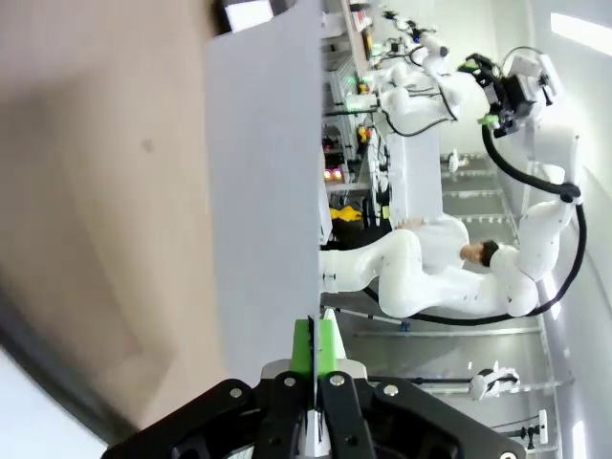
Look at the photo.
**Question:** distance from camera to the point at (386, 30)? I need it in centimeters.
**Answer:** 377.8 cm.

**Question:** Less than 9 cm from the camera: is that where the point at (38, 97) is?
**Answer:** Nope.

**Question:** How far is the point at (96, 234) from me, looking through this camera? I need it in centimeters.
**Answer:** 25.5 cm.

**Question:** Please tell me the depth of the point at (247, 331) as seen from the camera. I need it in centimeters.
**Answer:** 18.4 cm.

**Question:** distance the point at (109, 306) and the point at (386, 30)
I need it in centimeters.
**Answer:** 456.4 cm.

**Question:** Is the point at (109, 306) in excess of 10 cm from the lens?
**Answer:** Yep.

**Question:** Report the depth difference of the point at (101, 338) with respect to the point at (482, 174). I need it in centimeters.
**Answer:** -487.5 cm.

